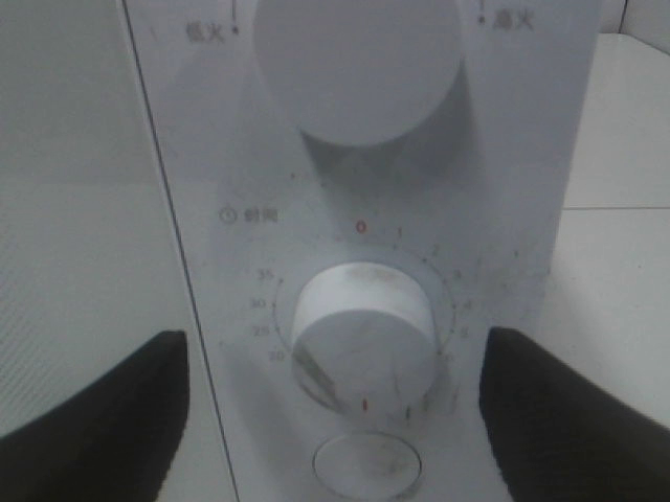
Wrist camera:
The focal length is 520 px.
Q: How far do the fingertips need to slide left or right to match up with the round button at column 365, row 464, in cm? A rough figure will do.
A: right by 1 centimetre
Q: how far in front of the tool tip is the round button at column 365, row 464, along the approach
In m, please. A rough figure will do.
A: 0.03 metres
